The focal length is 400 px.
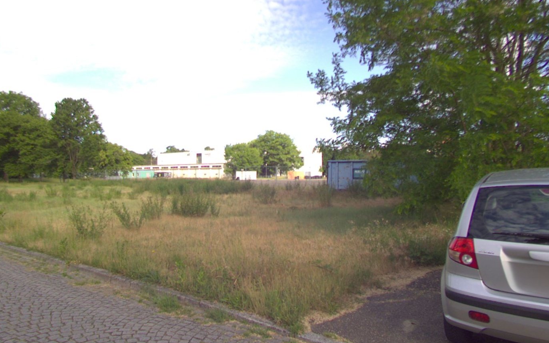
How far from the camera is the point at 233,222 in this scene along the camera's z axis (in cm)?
1074

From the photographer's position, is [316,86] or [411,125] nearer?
[411,125]

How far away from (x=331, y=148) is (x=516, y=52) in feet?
12.8

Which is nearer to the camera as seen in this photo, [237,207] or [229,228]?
[229,228]

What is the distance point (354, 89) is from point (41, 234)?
809 cm

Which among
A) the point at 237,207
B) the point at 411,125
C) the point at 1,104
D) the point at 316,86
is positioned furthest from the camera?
the point at 1,104

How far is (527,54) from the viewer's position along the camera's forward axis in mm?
9163

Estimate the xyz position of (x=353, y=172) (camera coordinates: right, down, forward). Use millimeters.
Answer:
(3718, 39, 19492)

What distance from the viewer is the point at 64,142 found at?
164 feet

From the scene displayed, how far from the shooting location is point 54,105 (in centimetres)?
5038

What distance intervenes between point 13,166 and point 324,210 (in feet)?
204

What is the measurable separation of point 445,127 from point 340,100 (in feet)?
8.35

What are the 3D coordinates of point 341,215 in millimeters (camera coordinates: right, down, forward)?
(1744, 1133, 10772)

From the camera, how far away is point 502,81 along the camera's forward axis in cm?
686

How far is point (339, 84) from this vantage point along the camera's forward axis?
10.5m

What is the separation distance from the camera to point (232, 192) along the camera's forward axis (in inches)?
846

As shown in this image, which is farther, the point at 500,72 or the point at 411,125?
the point at 411,125

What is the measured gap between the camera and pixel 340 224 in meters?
9.11

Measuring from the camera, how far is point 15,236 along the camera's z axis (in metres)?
8.10

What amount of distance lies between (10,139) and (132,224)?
57885 millimetres

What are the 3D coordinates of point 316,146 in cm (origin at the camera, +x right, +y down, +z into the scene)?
(92, -55, 903)

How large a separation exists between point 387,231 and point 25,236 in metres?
7.82

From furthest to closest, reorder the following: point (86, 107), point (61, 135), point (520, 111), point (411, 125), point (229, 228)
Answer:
point (86, 107), point (61, 135), point (229, 228), point (411, 125), point (520, 111)
